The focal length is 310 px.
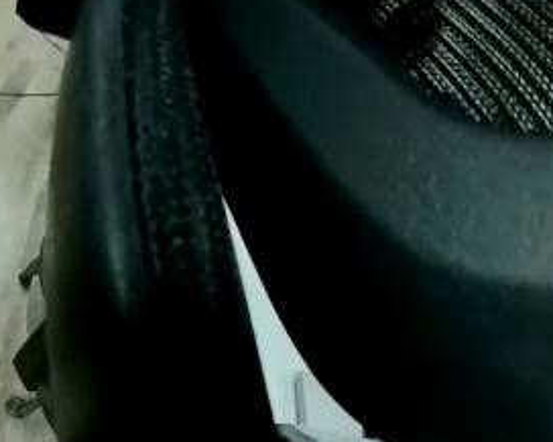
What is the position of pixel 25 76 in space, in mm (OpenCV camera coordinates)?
(-1148, -744, 1130)

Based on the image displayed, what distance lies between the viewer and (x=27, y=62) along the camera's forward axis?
1.168 meters

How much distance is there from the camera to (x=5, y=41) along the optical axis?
3.648 feet

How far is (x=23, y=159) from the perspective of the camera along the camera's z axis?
969mm

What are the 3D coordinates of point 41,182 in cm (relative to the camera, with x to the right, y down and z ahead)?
(-89.9, -18.1, 99.1)

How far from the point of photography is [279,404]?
1.251ft

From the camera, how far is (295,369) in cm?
42.7

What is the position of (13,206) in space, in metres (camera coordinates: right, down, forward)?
(-0.930, -0.084, 0.865)

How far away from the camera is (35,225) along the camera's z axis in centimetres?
90.4

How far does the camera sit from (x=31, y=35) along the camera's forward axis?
49.41 inches

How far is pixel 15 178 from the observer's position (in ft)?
2.999

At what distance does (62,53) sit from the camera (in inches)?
53.55
